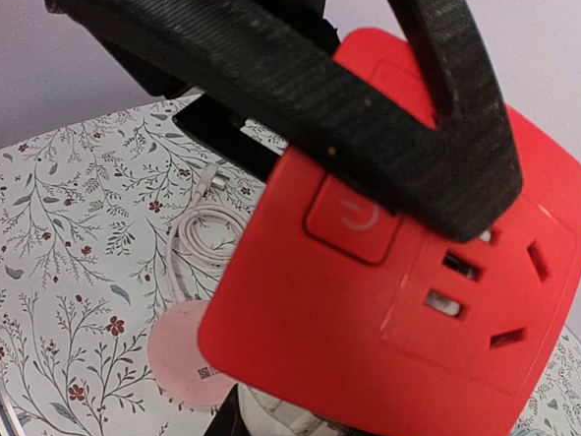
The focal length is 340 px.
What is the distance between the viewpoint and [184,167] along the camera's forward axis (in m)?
0.46

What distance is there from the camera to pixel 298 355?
43mm

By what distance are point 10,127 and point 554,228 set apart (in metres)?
0.63

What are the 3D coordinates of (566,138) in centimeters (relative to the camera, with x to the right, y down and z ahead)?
(44.3, -13.1, 40.1)

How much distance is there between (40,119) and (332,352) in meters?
0.60

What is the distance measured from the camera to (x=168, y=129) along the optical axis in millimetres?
506

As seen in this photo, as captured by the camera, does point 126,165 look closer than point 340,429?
No

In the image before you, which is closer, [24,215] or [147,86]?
[147,86]

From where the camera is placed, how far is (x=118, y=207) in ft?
1.23

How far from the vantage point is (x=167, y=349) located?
10.13 inches

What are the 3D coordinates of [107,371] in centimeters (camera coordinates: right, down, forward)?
(-16.6, 13.7, 25.0)

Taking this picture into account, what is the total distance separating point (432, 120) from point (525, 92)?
0.56 meters

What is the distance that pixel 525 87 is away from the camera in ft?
1.39

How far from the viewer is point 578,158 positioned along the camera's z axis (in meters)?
0.40

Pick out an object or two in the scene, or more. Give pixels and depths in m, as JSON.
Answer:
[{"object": "red cube", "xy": [392, 285], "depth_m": 0.044}, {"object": "plug", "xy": [294, 426], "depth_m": 0.064}]

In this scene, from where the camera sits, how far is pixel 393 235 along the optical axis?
0.04m

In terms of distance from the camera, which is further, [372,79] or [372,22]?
[372,22]

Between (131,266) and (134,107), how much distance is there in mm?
371
